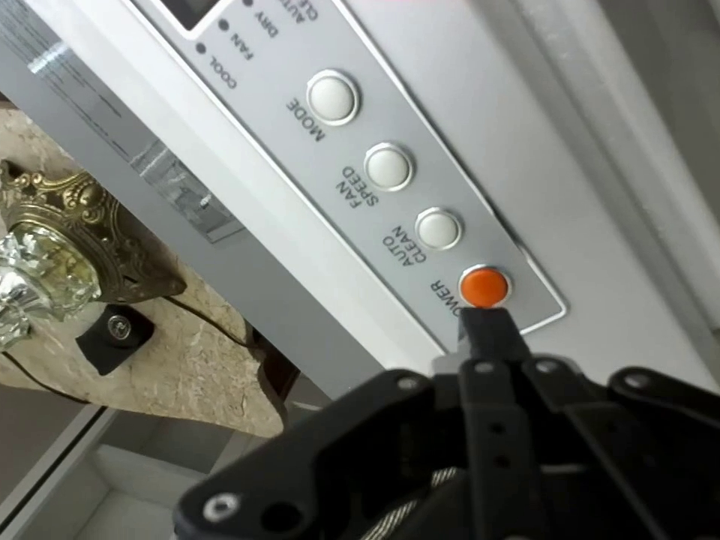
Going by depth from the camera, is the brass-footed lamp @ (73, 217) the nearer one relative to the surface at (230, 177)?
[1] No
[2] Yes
[1]
